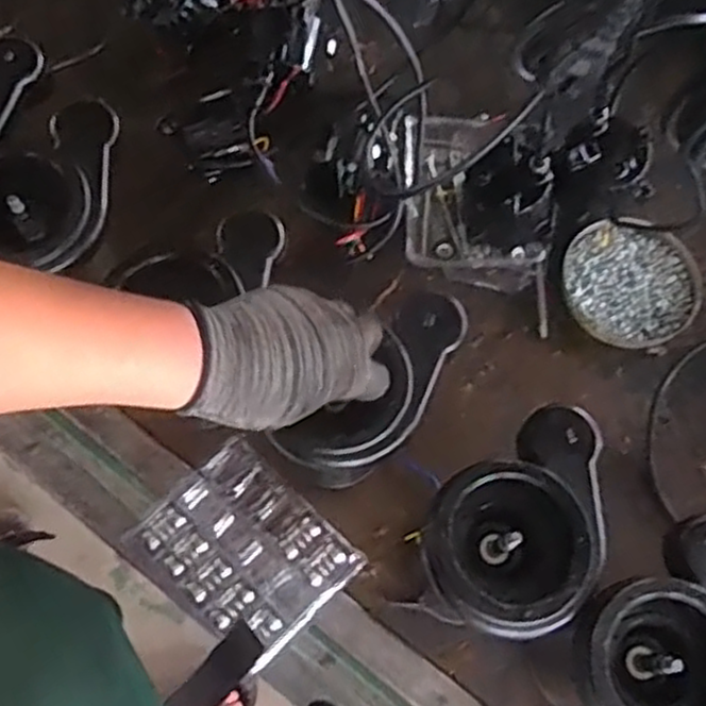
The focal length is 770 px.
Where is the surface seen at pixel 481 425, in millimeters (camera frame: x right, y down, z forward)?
(125, 71, 746)

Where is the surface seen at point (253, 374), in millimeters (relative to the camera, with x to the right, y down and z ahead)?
(-61, 13, 466)

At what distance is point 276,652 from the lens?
65.4cm

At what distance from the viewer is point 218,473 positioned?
699 millimetres

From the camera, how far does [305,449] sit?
0.549 metres

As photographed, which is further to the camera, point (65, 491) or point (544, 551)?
point (65, 491)

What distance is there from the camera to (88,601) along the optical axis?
484 mm

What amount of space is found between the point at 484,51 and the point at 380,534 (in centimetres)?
56.8

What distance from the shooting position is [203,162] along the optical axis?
775 mm

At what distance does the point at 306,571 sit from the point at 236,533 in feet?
0.232

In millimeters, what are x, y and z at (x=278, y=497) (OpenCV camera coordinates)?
(-68, 130, 694)

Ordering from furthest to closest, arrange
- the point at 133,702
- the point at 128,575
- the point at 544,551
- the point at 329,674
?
the point at 128,575, the point at 329,674, the point at 544,551, the point at 133,702

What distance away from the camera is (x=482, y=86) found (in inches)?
35.65

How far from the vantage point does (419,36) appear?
77.4 cm

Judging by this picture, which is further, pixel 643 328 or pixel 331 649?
pixel 643 328

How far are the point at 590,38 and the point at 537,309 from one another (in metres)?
0.471

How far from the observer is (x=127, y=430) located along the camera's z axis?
726 mm

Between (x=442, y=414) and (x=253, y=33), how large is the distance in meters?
0.458

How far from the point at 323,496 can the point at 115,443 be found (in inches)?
7.97

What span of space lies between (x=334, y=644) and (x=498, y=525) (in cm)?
20.3

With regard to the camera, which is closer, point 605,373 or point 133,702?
point 133,702

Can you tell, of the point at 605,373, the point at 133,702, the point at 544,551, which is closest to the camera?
the point at 133,702

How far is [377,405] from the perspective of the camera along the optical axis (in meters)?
0.559
